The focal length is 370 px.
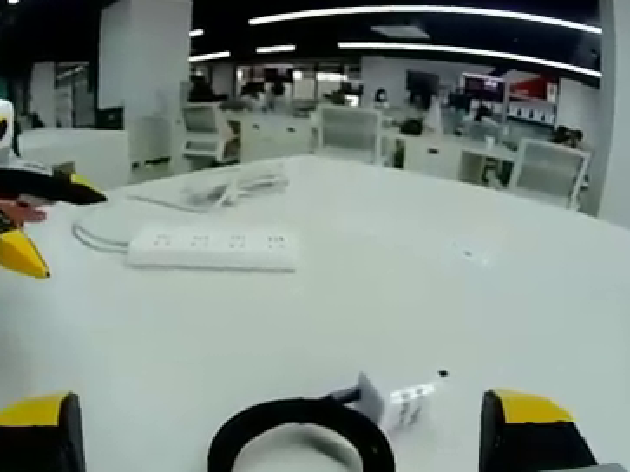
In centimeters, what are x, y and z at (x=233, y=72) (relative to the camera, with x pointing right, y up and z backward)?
(-125.7, 262.5, -533.7)

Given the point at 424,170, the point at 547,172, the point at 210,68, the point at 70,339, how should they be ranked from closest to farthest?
the point at 70,339, the point at 547,172, the point at 424,170, the point at 210,68

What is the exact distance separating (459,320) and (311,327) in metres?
0.153

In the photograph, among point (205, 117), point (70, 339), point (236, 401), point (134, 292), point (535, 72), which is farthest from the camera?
point (535, 72)

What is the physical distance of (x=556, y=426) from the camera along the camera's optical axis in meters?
0.074

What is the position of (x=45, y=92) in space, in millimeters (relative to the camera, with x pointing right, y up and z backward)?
(-3933, 2175, -4064)

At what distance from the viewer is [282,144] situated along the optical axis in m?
3.019

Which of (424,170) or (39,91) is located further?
(39,91)

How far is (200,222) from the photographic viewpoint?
55.8 cm

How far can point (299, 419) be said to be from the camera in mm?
198

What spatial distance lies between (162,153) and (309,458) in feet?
14.860

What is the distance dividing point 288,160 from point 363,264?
0.742 m

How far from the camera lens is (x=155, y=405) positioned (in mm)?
217

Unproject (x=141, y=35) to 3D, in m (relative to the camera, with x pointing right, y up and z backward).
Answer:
(-2.102, 2.526, -3.706)

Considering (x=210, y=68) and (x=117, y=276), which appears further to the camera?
(x=210, y=68)

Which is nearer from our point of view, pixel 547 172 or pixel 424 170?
pixel 547 172

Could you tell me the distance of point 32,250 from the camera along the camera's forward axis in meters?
0.215

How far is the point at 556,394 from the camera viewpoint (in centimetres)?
23.9

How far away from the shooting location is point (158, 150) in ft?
13.563

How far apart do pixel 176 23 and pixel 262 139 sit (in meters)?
2.522

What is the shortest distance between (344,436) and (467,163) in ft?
8.211

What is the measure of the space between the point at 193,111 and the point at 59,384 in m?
3.270

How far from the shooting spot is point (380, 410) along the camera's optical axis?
0.649 feet
